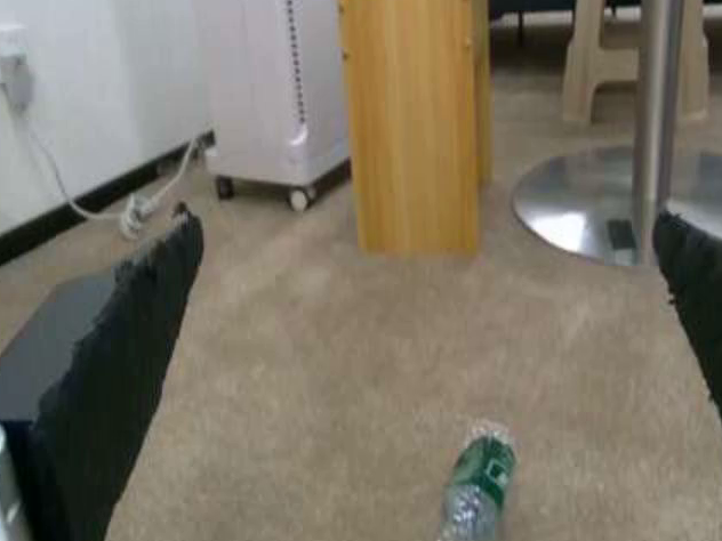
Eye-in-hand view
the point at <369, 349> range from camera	0.82m
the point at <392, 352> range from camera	0.81m
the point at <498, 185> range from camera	1.25m
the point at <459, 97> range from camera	0.92m
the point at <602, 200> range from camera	1.08m
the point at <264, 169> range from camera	1.29m
